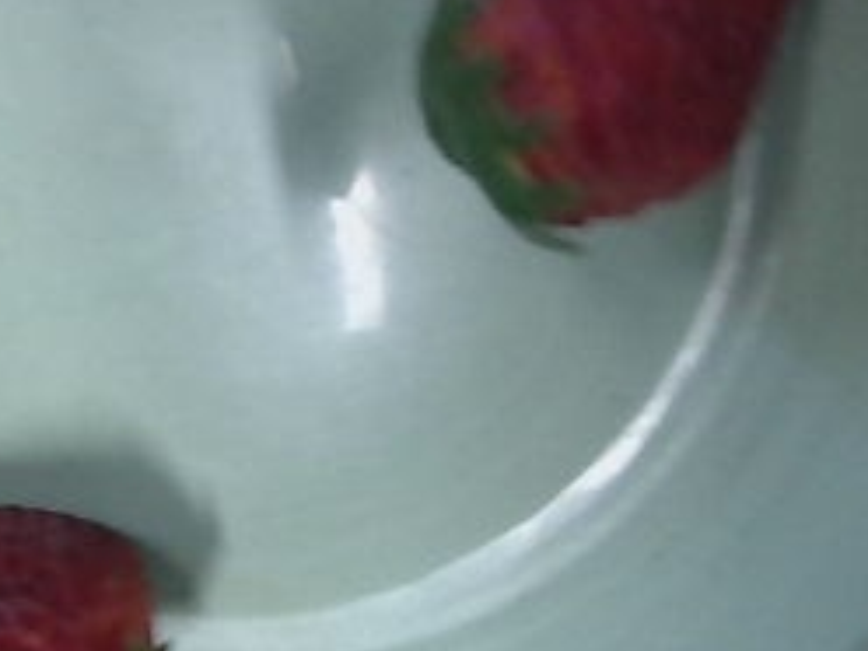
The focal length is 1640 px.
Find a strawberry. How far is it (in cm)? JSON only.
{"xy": [596, 64], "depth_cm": 15.6}
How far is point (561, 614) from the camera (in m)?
0.20
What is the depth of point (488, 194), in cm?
17.1
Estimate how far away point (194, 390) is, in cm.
19.8
